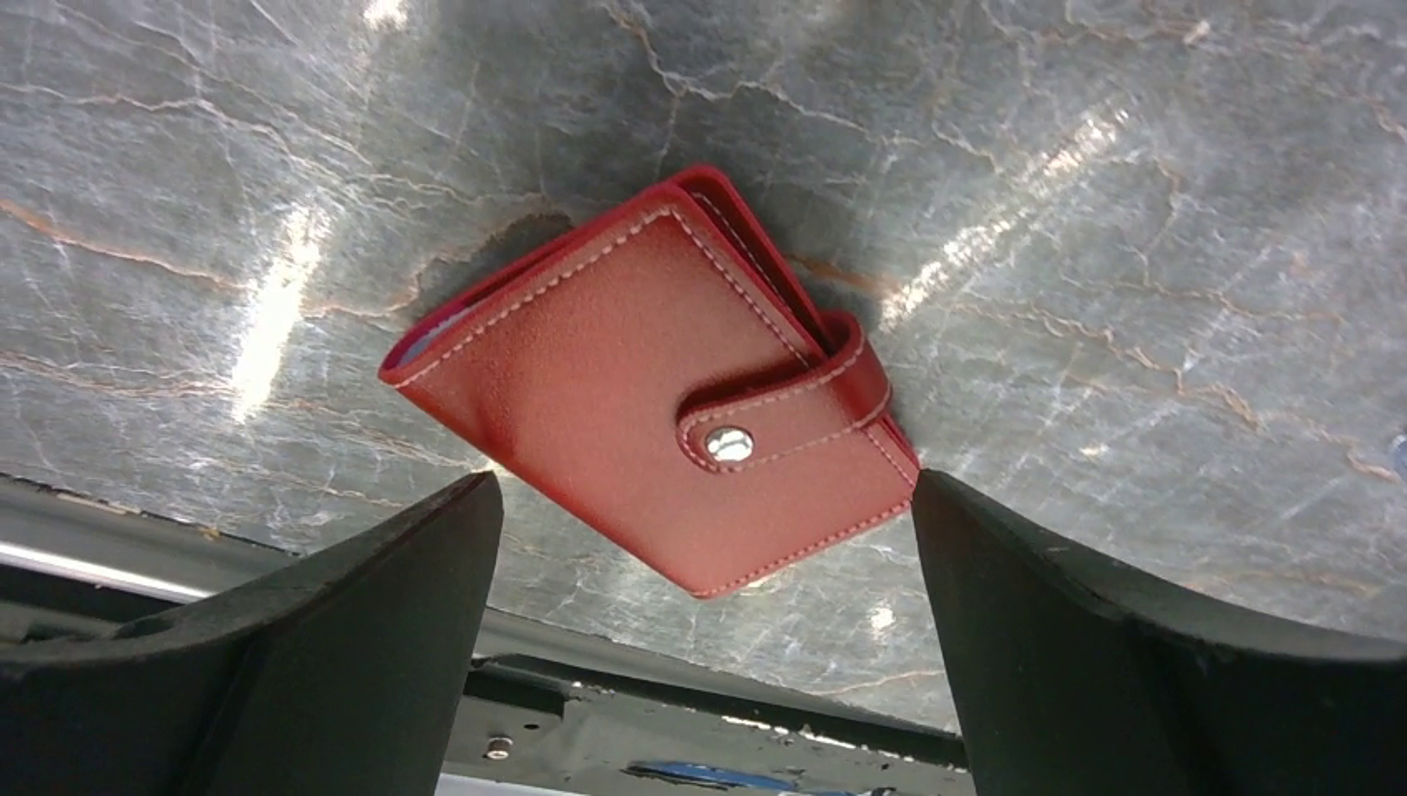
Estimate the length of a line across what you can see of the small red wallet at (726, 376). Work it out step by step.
Actual span ≈ 7.6 cm
Edge pixels: (531, 483), (843, 313)
Apparent span = √((843 - 531)² + (483 - 313)²) = 355 px
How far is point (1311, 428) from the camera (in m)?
0.185
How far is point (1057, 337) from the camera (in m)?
0.158
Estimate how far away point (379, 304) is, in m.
0.143
